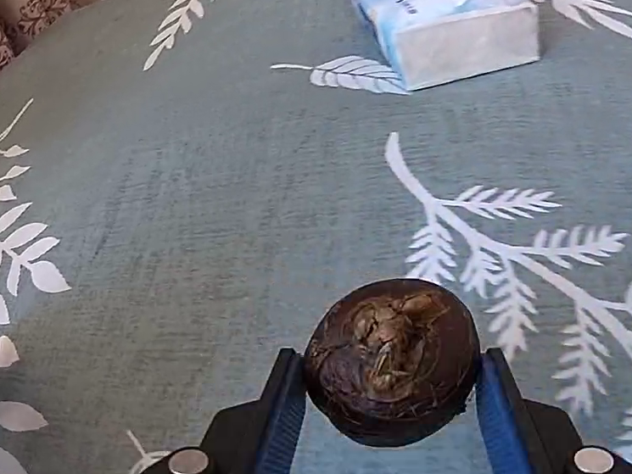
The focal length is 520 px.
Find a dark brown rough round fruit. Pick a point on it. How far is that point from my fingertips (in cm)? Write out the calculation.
Where the fingertips would meet: at (390, 378), depth ≈ 12.9 cm
Dark brown rough round fruit: at (390, 361), depth ≈ 10.8 cm
Forward = object depth − fingertip depth = 10.8 − 12.9 = -2.1 cm
Right of the fingertips ≈ 0.0 cm
Down from the fingertips ≈ -1.0 cm
Total distance = √(forward² + right² + down²) = √((-2.1)² + 0.0² + (-1.0)²) = 2.3 cm
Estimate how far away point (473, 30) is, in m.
0.284
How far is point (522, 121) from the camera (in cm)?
27.0
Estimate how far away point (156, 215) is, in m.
0.265
